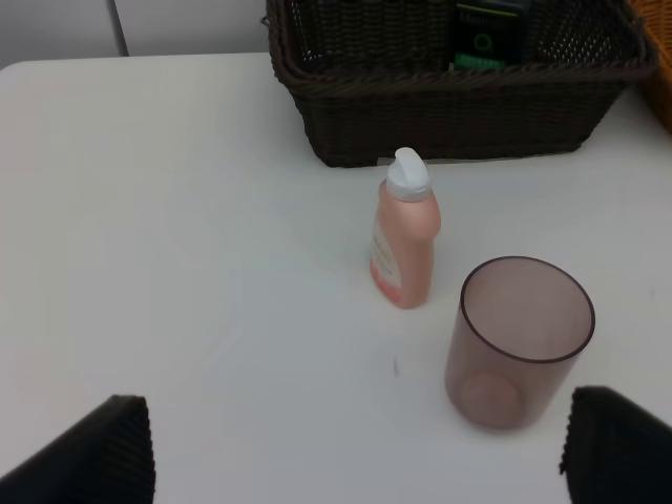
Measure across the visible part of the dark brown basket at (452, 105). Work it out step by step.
Actual span: about 26.1 cm
Opposite edges: (282, 84), (630, 84)
Apparent span = 630 - 282 = 348 px
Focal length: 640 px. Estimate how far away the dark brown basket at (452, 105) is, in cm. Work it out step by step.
Distance = focal length * actual span / apparent span = 640 * 26.1 / 348 = 48.0 cm
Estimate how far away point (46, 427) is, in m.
0.40
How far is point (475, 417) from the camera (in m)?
0.39
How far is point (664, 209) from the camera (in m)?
0.53
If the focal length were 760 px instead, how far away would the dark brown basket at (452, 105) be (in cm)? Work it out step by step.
Distance = focal length * actual span / apparent span = 760 * 26.1 / 348 = 57.0 cm
